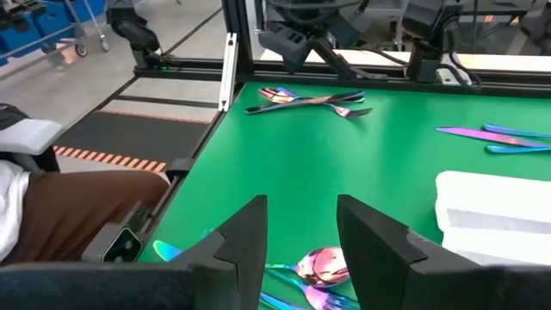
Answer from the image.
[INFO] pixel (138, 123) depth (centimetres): 203.4
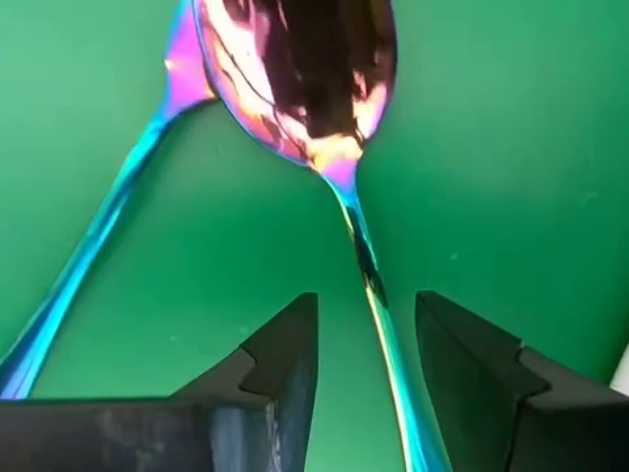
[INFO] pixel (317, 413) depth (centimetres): 14.2
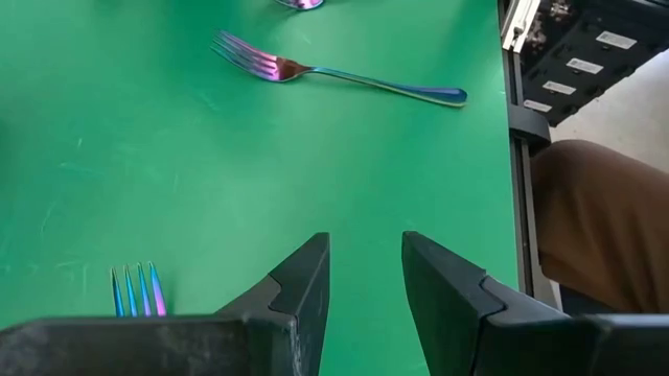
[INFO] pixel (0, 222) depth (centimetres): 19.1
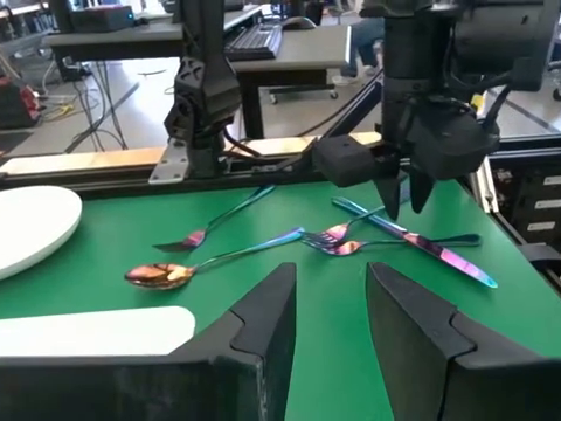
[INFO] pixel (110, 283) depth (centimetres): 41.3
